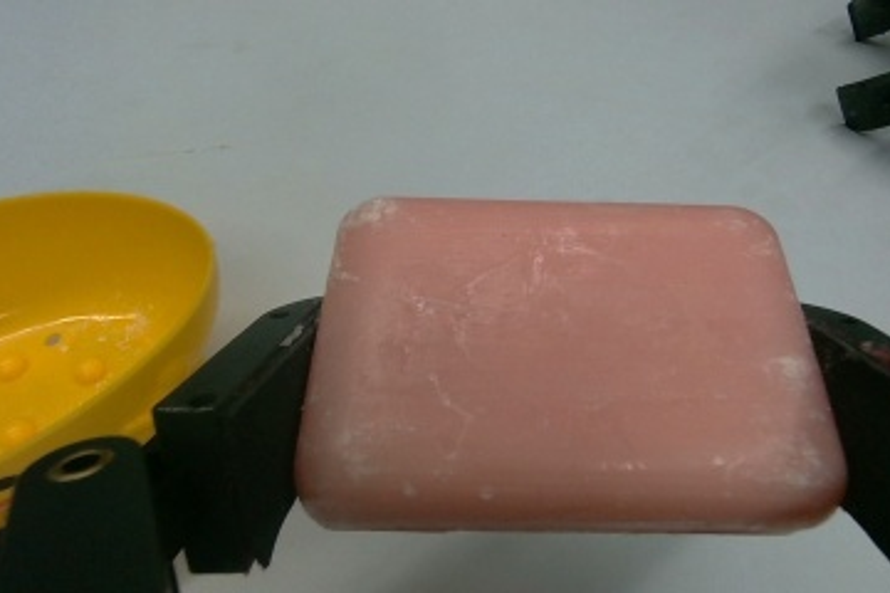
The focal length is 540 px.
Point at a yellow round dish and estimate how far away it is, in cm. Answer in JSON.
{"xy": [92, 258], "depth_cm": 15.1}
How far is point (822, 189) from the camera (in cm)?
23.4
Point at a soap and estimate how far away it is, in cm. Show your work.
Location: (567, 386)
Opposite edges: (313, 363), (817, 367)
Size in the image = sqrt((817 - 313)^2 + (367 - 363)^2) = 504 px
Actual size: about 7.1 cm
Depth = focal length * actual size / size in the image = 540 * 7.1 / 504 = 7.6 cm
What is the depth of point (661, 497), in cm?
6.8
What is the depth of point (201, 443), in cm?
6.2
